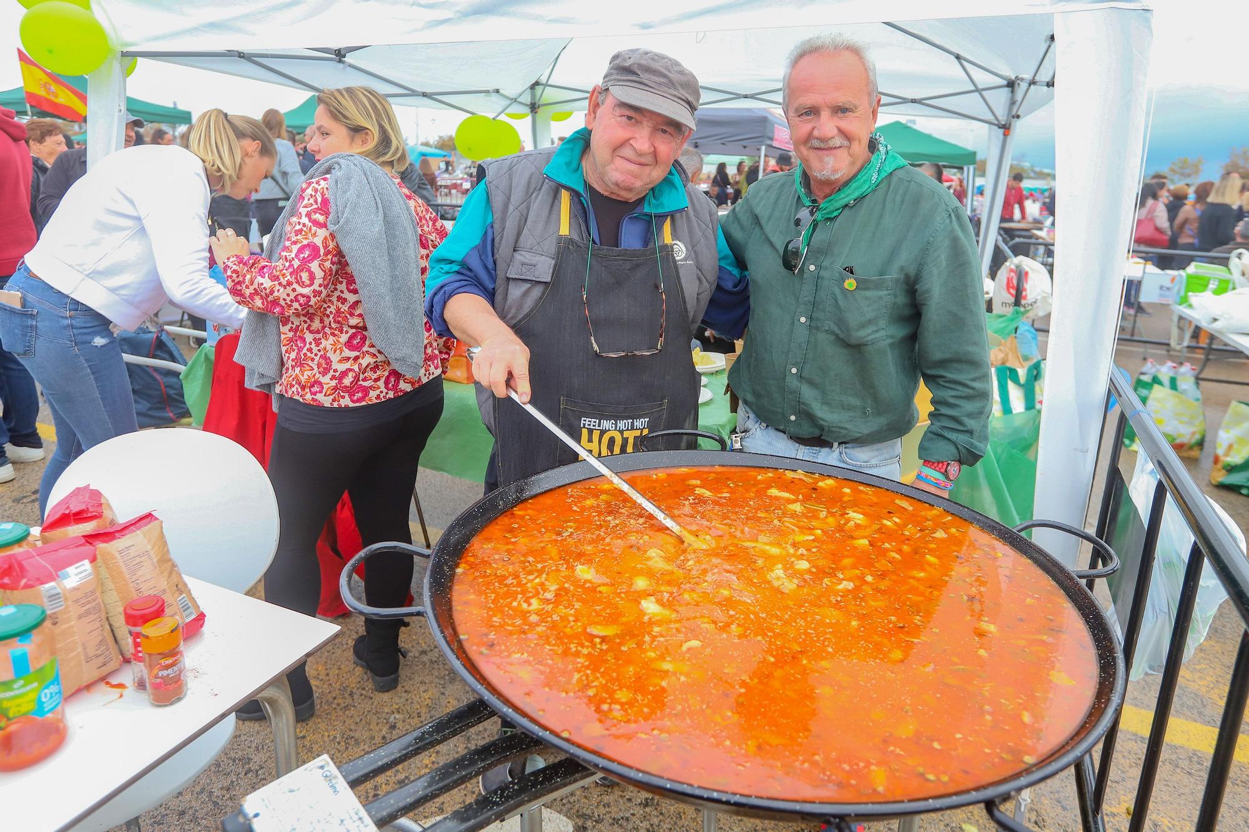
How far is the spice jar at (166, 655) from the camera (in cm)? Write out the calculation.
Edges: (159, 617), (167, 705)
True size ≈ 15.5 cm
Size in pixels = √((167 − 159)² + (705 − 617)²) = 88 px
Focal length ≈ 760 px
Distance = focal length × true size / size in pixels = 760 × 15.5 / 88 = 133.9 cm
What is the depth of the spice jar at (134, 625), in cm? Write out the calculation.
Edges: (144, 595), (144, 690)
True size ≈ 16.9 cm
Size in pixels = 690 − 595 = 95 px
Distance = focal length × true size / size in pixels = 760 × 16.9 / 95 = 135.2 cm
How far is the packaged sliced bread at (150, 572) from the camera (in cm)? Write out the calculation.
Edges: (144, 513), (187, 638)
True size ≈ 24.9 cm
Size in pixels = √((187 − 144)² + (638 − 513)²) = 132 px
Distance = focal length × true size / size in pixels = 760 × 24.9 / 132 = 143.4 cm
